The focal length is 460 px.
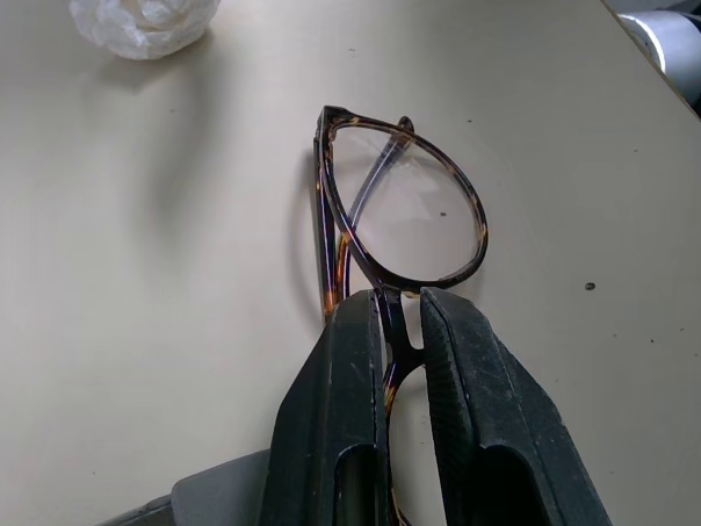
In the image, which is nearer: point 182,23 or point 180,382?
point 180,382

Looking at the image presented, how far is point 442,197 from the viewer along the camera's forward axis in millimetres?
136

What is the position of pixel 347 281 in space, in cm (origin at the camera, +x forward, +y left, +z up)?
(11.5, 0.1, -0.5)

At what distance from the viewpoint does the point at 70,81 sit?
159mm

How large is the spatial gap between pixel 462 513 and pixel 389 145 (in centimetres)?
10.7

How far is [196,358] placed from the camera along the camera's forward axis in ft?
0.39

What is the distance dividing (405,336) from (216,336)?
0.167 feet

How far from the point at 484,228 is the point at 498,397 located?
0.07 m

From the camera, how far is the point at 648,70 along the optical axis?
0.16 meters

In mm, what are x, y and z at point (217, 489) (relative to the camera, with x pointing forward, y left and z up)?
(83, 24, -41)

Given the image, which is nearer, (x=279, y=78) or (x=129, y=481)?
(x=129, y=481)

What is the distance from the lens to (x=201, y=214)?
0.14 metres

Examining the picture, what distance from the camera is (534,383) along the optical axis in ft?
0.22

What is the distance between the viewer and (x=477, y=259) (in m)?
0.12

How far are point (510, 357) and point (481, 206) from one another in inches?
2.70

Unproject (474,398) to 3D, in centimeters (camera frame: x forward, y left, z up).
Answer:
(6.5, -1.8, -1.9)

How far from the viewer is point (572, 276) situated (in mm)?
125

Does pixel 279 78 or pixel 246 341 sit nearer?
pixel 246 341

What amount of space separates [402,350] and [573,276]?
56 mm

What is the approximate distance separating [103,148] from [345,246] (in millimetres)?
91

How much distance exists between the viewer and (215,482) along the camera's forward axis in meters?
0.08
